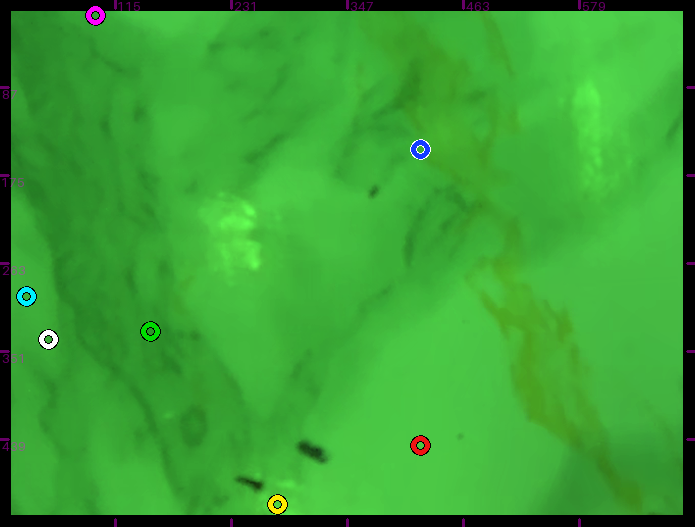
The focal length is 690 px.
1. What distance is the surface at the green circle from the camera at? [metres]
roughly 0.114 meters
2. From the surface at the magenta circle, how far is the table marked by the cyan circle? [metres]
roughly 0.038 meters
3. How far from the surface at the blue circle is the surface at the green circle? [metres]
roughly 0.045 meters
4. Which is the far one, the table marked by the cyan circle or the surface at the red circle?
the table marked by the cyan circle
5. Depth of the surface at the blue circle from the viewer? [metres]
roughly 0.102 meters
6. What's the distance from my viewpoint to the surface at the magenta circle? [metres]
roughly 0.120 meters
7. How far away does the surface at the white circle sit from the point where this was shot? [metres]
roughly 0.119 meters
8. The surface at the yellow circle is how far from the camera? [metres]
roughly 0.105 meters
